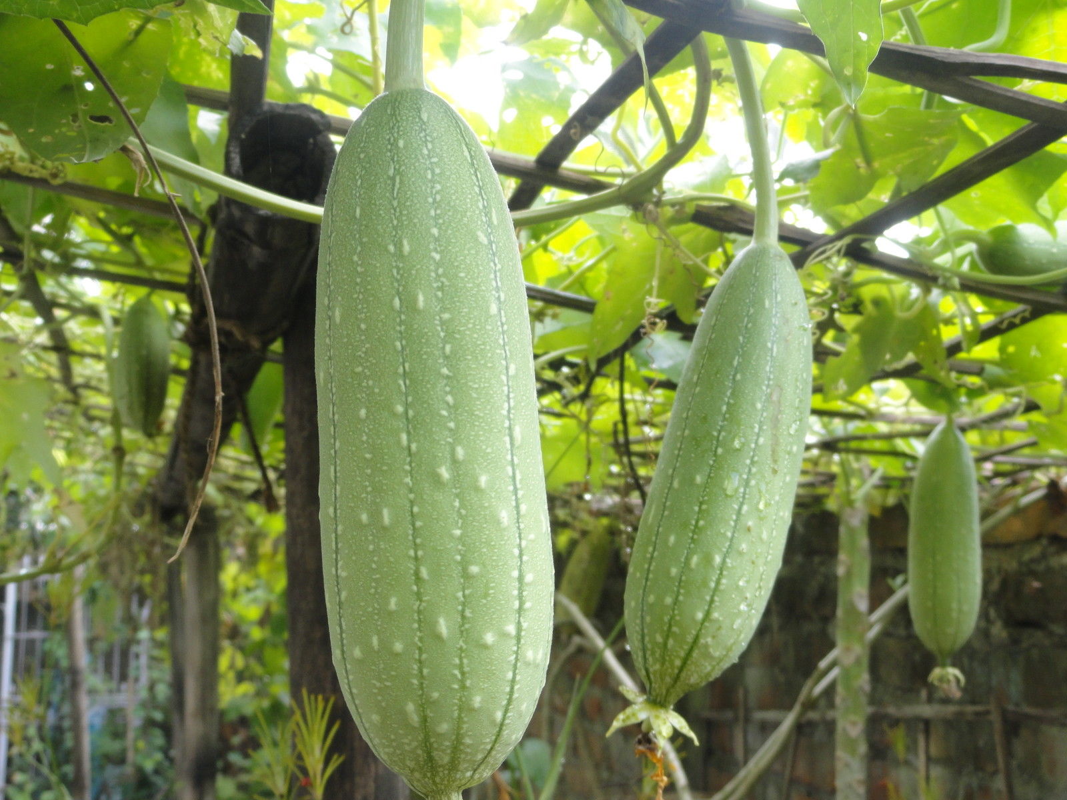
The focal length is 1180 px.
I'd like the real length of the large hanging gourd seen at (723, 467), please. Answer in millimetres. Roughly 340 millimetres at its longest.
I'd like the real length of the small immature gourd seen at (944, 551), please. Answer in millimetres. Roughly 220 millimetres at its longest.
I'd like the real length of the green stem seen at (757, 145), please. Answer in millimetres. Roughly 105 millimetres at its longest.
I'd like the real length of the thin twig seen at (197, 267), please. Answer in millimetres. Roughly 242 millimetres at its longest.
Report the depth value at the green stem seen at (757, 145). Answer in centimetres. It's about 60.5 centimetres away.
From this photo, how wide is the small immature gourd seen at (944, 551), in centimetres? 5.9 centimetres wide.
